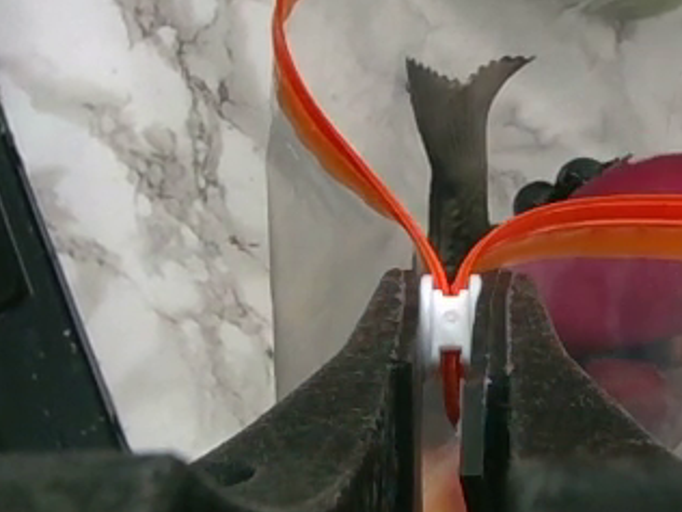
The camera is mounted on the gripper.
Operator: Less than 20 centimeters from the camera: is that where the point at (184, 96) is?
Options: Yes | No
Robot: No
Operator: Does the point at (199, 20) fall at a range of less than 30 centimeters from the camera?
Options: No | Yes
Robot: No
Operator: At what distance from the camera does the point at (108, 182) appear?
Options: 70.3 centimeters | 31.5 centimeters | 21.0 centimeters | 47.0 centimeters
Robot: 47.0 centimeters
Operator: Depth reading at the point at (115, 392)?
Options: 42.0 centimeters | 71.7 centimeters
Robot: 42.0 centimeters
Operator: What depth does the camera see the point at (201, 361) at?
Options: 19.8 centimeters | 41.9 centimeters
Robot: 41.9 centimeters
Operator: What's the distance to the point at (63, 353) from the camera position?
Options: 43.3 centimeters | 15.7 centimeters | 26.1 centimeters | 71.8 centimeters
Robot: 43.3 centimeters
Operator: Measure how far the point at (184, 96) and the point at (115, 392) are from each other.
Options: 9.8 centimeters | 15.3 centimeters
Robot: 15.3 centimeters
